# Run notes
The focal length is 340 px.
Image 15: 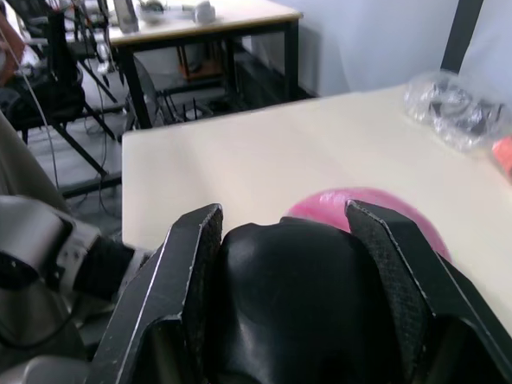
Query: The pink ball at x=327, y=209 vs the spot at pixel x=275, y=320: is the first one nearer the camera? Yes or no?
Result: No.
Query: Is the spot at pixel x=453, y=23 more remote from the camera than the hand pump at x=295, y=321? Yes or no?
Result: Yes.
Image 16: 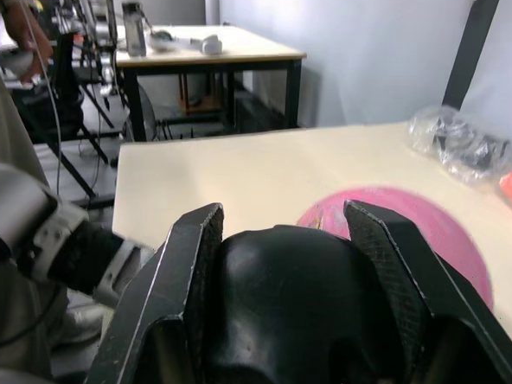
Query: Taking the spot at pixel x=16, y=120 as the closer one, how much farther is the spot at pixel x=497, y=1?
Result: The gap is 11.9 centimetres.
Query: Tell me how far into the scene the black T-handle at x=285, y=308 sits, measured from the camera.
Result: 6.6 centimetres from the camera.
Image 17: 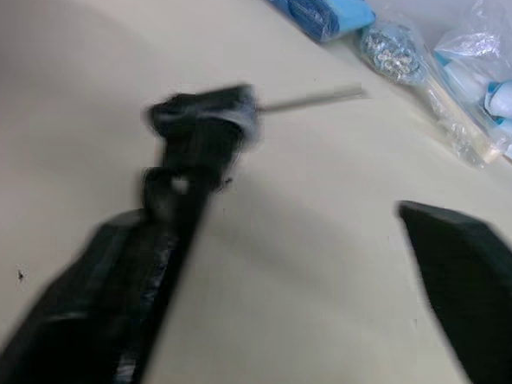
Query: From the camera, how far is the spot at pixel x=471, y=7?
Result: It's about 52.6 centimetres away.
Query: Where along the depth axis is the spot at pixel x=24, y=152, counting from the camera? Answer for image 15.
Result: Roughly 84.1 centimetres.
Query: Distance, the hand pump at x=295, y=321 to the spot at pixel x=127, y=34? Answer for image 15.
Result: That's roughly 153.1 centimetres.
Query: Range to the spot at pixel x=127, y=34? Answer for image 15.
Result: About 134.2 centimetres from the camera.
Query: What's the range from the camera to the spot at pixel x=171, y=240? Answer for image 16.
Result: Looks like 7.3 centimetres.
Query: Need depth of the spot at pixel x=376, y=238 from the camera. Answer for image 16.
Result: Its depth is about 7.8 centimetres.
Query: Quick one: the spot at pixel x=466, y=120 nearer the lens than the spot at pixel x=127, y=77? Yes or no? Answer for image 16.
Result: Yes.
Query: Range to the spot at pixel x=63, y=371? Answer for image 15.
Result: The spot at pixel x=63, y=371 sits about 42.9 centimetres away.
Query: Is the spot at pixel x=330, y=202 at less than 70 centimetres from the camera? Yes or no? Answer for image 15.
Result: Yes.
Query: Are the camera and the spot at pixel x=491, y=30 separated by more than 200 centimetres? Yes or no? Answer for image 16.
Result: No.
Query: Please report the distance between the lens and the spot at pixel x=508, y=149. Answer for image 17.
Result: Estimated at 40.2 centimetres.
